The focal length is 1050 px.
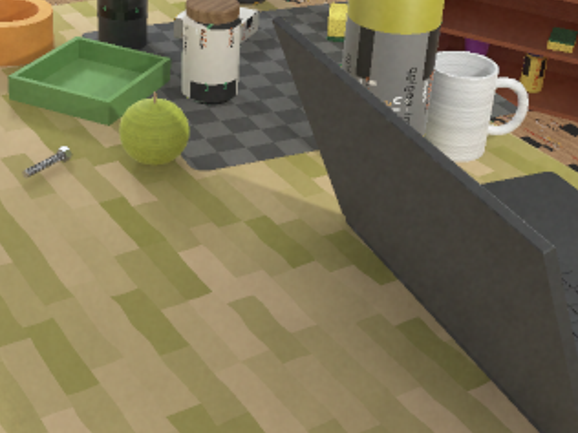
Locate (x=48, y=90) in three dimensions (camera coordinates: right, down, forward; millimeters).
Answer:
(-251, -132, 1086)

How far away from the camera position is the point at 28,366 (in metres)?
0.756

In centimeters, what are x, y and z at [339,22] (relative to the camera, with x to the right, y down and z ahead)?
(6.3, -24.3, 129.8)

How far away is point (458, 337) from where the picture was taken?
31.62 inches

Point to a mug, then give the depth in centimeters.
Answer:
[467,105], 102.9 centimeters

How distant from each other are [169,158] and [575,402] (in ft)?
1.600

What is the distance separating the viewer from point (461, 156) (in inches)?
41.73

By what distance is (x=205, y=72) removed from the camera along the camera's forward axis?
3.634 feet

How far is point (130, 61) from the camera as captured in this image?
1.183 meters

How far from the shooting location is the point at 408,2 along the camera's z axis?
0.917 meters

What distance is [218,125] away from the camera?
1.095 meters

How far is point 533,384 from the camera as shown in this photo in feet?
2.270

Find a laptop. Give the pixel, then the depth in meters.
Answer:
(511, 302), 0.643 meters
